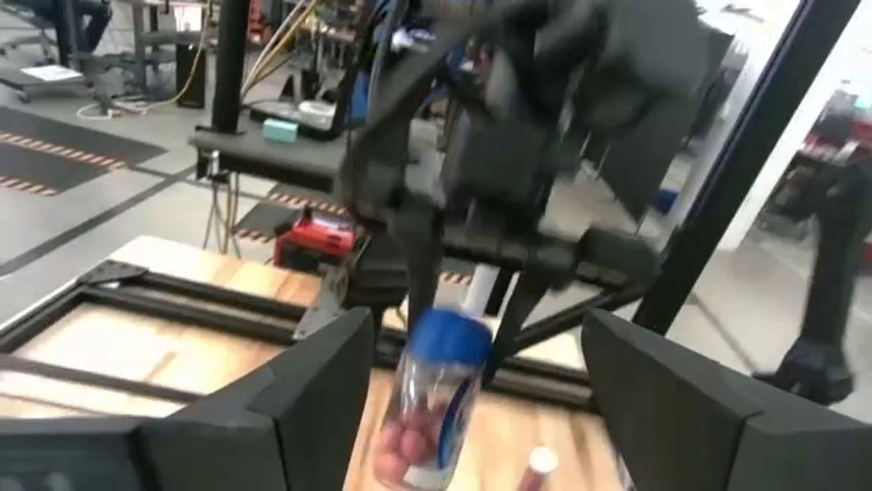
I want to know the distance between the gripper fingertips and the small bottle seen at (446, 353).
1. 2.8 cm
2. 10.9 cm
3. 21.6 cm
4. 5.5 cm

2.

